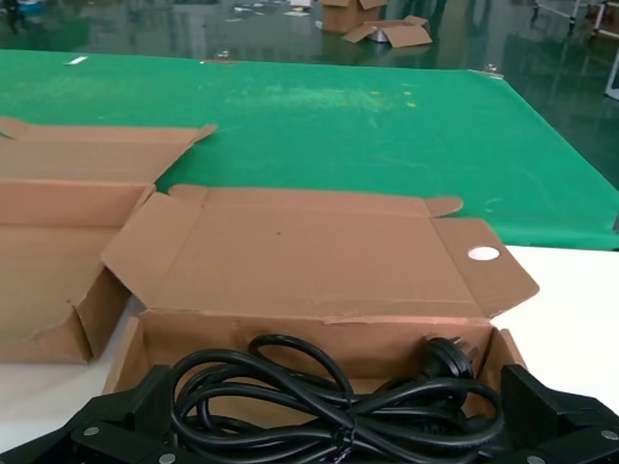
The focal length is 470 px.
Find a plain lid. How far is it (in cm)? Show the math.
Position in the image: (342, 257)
Opposite edges: (110, 245), (519, 265)
Apparent span = √((519 − 110)² + (265 − 245)²) = 409 px
Real span ≈ 32.0 cm
Depth = focal length × real span ÷ apparent span = 470 × 32.0 ÷ 409 = 36.8 cm
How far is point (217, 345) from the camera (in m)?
0.32
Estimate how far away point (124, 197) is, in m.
0.46
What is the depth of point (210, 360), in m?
0.24
